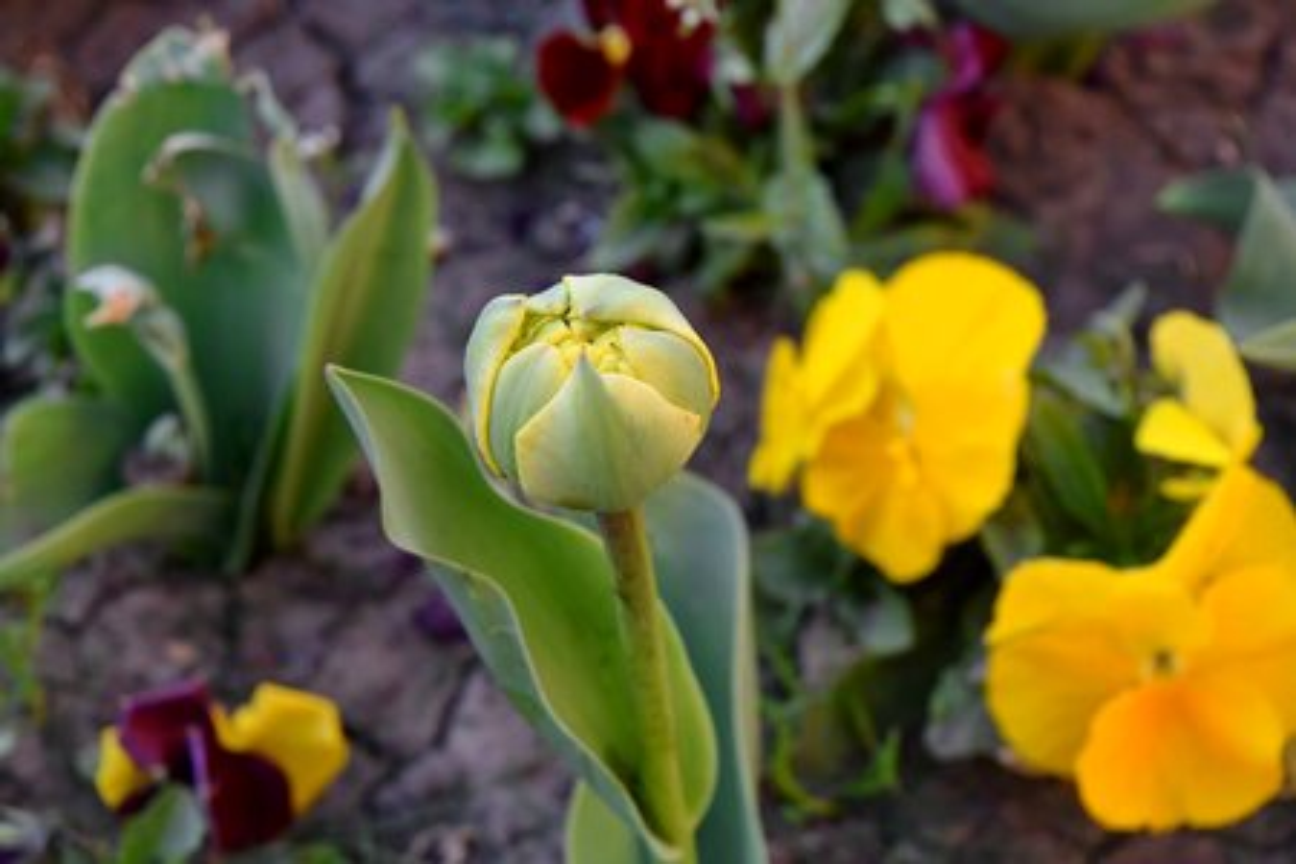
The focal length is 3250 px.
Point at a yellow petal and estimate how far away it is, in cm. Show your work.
Pixel: (1182, 756)
Edge pixels: (1078, 779), (1283, 732)
Apparent size = √((1283 - 1078)² + (779 - 732)²) = 210 px
Real size ≈ 4.3 cm
Depth = focal length · real size / apparent size = 3250 · 4.3 / 210 = 66.5 cm
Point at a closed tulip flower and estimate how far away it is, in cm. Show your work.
Pixel: (588, 390)
Edge pixels: (468, 381), (715, 401)
Apparent size = √((715 - 468)² + (401 - 381)²) = 248 px
Real size ≈ 3.8 cm
Depth = focal length · real size / apparent size = 3250 · 3.8 / 248 = 49.8 cm
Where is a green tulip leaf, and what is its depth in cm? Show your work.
Pixel: (194, 254)
Edge pixels: (171, 36), (240, 479)
Apparent size = √((240 - 171)² + (479 - 36)²) = 448 px
Real size ≈ 10.1 cm
Depth = focal length · real size / apparent size = 3250 · 10.1 / 448 = 73.3 cm
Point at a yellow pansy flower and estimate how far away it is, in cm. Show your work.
Pixel: (931, 416)
Edge pixels: (874, 563), (992, 263)
Apparent size = √((992 - 874)² + (563 - 263)²) = 322 px
Real size ≈ 6.9 cm
Depth = focal length · real size / apparent size = 3250 · 6.9 / 322 = 69.6 cm
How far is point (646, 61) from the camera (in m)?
0.786
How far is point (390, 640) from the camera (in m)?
0.762
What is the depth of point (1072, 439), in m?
0.701
